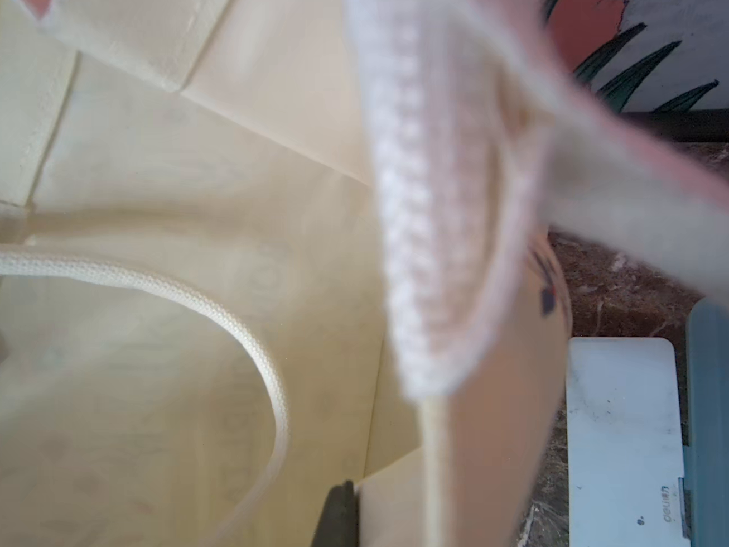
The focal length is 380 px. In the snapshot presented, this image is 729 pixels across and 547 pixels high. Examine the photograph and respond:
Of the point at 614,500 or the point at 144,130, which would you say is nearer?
the point at 144,130

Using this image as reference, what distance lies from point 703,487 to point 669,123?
0.863 feet

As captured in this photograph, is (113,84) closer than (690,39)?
Yes

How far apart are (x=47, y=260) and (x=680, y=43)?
0.41 metres

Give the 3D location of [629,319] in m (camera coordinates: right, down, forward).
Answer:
(0.203, 0.033, 0.292)

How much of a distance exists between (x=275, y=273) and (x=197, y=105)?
87mm

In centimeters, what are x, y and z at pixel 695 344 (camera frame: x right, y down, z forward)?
(22.4, 4.5, 25.8)

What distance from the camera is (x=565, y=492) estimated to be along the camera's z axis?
0.920 ft

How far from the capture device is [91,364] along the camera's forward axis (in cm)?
19.6

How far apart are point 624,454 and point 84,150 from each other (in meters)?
0.34

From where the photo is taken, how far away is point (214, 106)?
5.64 inches

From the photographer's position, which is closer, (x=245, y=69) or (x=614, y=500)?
(x=245, y=69)

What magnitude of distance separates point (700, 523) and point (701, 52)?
0.30 metres

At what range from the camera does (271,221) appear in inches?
7.76

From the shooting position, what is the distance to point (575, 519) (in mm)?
256

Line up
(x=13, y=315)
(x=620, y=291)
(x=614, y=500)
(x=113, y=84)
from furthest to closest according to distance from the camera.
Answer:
(x=620, y=291) > (x=614, y=500) > (x=13, y=315) > (x=113, y=84)

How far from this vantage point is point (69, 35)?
10.2 centimetres

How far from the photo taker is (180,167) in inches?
6.30

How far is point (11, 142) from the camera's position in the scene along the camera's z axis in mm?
129

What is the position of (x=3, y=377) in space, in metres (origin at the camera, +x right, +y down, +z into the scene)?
(-0.179, 0.048, 0.178)

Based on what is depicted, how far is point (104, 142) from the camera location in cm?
14.0

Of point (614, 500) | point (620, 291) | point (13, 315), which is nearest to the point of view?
point (13, 315)

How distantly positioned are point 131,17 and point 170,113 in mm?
42
